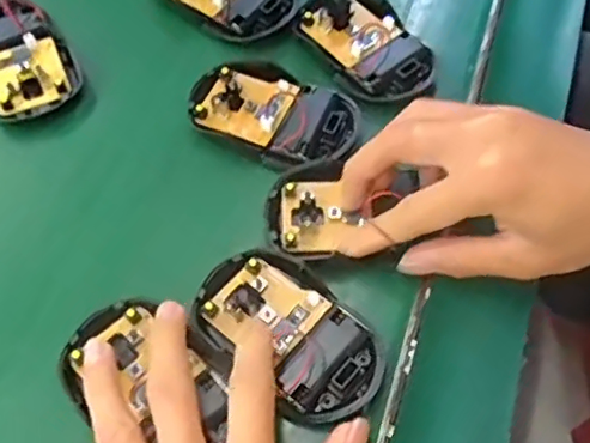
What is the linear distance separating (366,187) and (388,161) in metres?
0.02

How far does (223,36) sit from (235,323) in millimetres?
187

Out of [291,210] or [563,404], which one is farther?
[563,404]

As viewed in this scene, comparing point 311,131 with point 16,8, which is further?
point 16,8

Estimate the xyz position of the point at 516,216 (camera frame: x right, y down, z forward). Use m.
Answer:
(0.096, -0.002, 0.287)

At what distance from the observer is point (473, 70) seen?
15.94 inches

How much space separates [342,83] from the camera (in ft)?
1.31

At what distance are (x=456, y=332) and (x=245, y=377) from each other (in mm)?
109

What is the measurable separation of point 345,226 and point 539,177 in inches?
4.18

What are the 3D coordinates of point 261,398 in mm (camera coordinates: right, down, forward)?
(-14, 74, 285)

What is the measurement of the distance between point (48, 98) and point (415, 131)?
0.21 m

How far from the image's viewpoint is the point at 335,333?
12.45 inches

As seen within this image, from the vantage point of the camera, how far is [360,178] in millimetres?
334

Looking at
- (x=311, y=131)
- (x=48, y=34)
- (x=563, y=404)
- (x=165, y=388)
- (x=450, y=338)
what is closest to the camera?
(x=165, y=388)

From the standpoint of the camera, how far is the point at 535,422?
1.05 m

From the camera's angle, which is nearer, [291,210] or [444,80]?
[291,210]

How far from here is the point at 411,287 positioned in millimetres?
351

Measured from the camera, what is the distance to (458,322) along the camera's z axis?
13.07 inches

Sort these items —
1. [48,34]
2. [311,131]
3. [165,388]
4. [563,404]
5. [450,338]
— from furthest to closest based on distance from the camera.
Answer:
1. [563,404]
2. [48,34]
3. [311,131]
4. [450,338]
5. [165,388]

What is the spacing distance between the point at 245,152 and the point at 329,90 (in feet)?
0.20

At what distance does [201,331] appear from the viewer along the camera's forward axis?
32.6 centimetres

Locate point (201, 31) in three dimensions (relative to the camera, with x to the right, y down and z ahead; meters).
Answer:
(-0.056, -0.116, 0.427)

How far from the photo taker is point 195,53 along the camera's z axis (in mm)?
418
